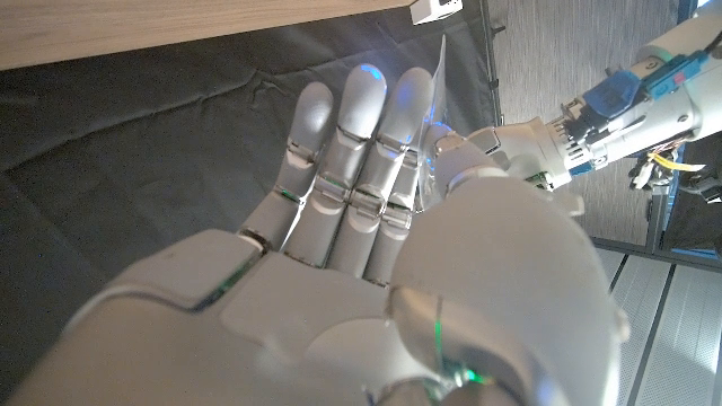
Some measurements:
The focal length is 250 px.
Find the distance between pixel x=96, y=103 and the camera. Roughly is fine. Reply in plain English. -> It's roughly 15 in from the lens.
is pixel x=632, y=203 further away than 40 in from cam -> yes
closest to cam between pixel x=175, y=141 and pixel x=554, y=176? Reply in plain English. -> Closer: pixel x=554, y=176
